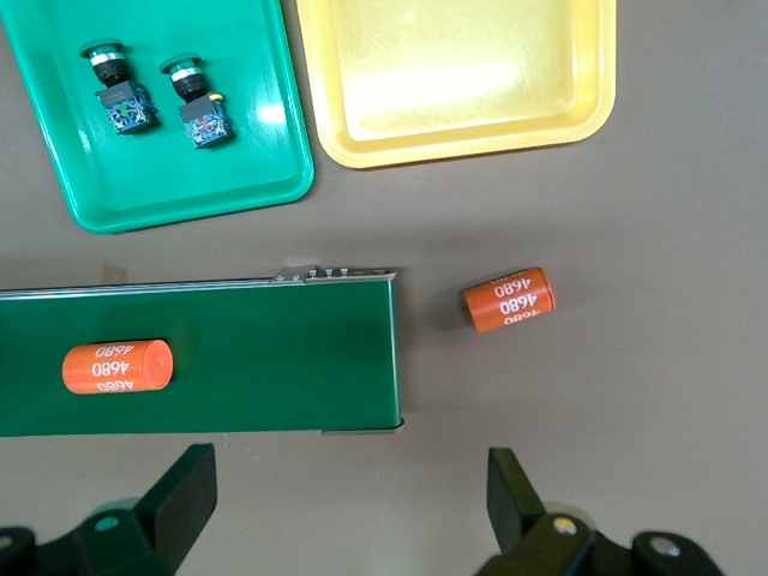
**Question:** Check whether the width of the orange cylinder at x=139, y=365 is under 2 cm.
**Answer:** no

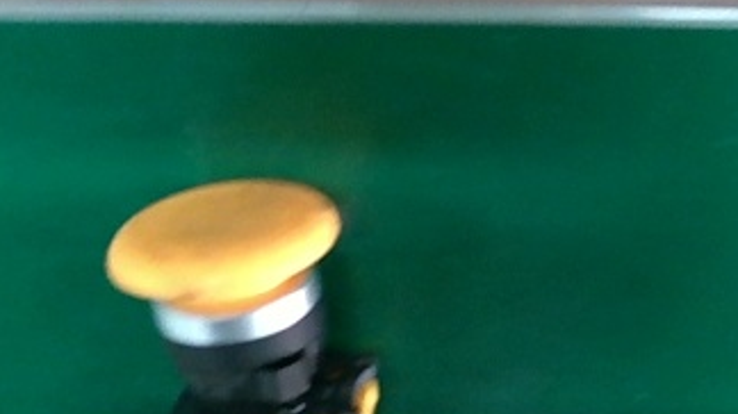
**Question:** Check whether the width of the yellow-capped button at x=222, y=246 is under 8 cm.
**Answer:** yes

